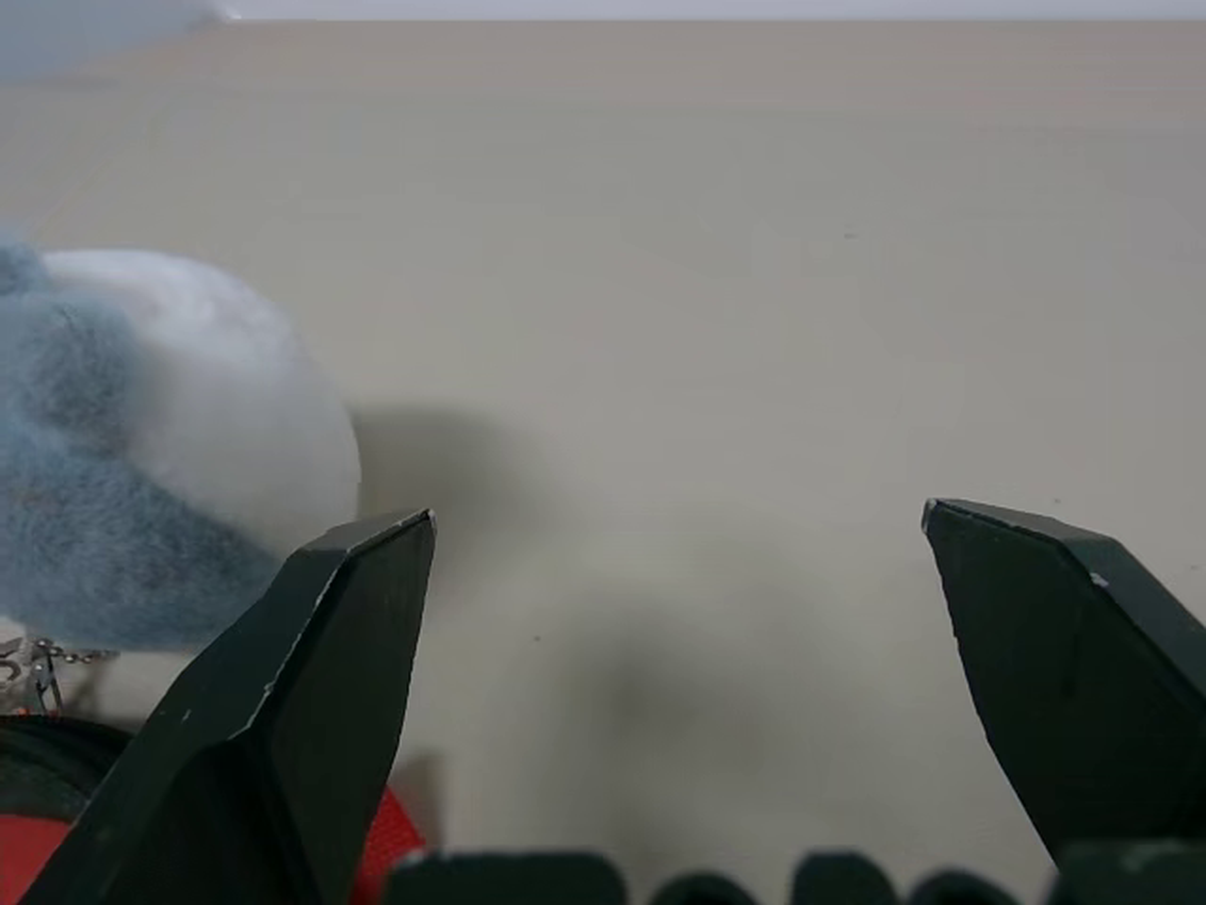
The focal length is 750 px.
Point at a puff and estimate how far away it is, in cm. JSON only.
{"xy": [153, 474], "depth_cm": 11.0}
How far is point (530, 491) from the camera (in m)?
0.18
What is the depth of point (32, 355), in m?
0.10
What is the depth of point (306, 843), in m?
0.06
